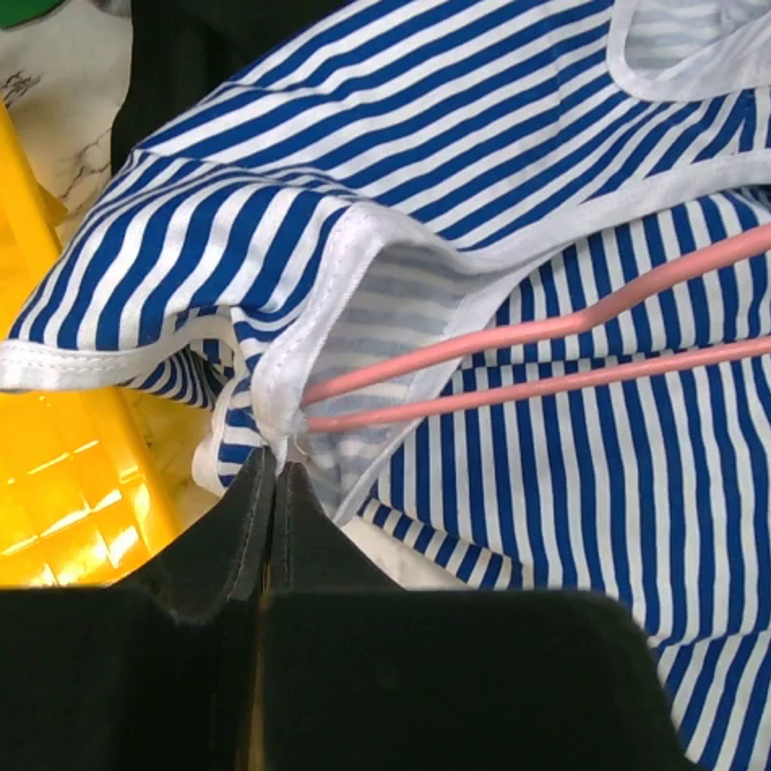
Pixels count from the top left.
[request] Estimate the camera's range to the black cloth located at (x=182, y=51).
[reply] 220 mm
